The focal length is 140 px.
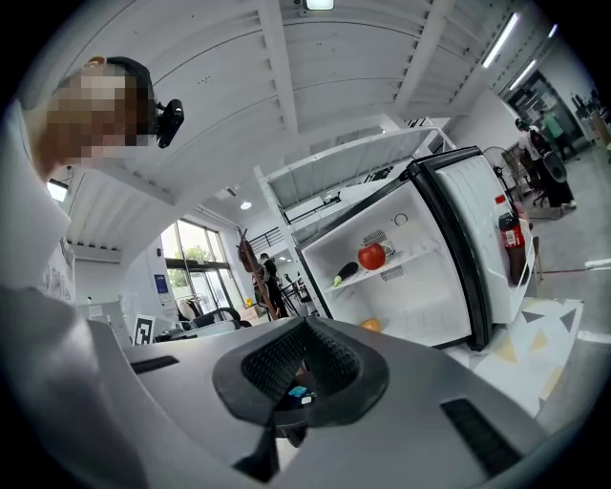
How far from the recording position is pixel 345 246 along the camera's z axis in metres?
0.593

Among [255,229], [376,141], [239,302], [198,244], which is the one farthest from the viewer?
[255,229]

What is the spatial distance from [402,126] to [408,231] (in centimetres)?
216.8

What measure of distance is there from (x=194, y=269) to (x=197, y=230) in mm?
1698

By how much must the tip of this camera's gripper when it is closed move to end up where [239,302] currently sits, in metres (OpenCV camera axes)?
(-2.783, 2.335, 5.358)

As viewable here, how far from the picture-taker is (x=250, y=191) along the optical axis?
16.499 feet

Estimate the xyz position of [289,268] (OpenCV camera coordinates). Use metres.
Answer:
(-0.681, 0.990, 5.881)

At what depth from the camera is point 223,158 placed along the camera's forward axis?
4.990ft

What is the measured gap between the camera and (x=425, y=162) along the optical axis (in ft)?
0.708

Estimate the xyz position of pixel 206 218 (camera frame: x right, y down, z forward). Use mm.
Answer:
(-3896, -1046, 4956)

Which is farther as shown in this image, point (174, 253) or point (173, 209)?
point (174, 253)

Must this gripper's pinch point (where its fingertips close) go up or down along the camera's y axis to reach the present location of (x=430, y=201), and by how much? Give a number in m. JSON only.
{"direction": "up", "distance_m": 0.144}

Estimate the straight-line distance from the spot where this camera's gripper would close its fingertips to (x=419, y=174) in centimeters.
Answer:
32.8

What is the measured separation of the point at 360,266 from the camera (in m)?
0.560

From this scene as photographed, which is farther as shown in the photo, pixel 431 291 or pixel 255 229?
pixel 255 229

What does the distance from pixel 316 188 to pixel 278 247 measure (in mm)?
4801

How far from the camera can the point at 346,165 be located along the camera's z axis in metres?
1.209

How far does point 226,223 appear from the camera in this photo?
6.033 meters

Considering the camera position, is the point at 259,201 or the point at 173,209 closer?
the point at 173,209

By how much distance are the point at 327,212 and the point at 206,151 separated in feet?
5.446

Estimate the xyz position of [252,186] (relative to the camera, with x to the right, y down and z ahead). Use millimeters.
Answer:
(-1936, -2101, 4822)

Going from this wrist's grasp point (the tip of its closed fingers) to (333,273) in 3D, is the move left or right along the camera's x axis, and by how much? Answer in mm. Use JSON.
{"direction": "right", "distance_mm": 112}

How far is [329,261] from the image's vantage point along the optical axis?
0.554 m

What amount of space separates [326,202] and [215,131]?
18.034ft

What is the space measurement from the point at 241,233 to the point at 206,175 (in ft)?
3.794

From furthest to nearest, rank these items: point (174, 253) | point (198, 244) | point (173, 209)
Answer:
1. point (198, 244)
2. point (174, 253)
3. point (173, 209)

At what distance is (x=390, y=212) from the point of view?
47.5 centimetres
